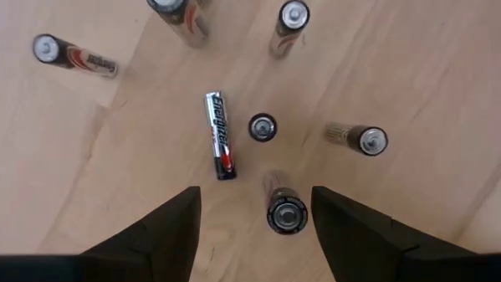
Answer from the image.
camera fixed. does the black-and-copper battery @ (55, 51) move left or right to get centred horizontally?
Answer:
right
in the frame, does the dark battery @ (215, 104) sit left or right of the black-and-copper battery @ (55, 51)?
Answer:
right
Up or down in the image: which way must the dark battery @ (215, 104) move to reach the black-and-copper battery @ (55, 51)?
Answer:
up
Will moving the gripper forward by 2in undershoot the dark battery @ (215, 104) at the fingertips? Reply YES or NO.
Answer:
NO
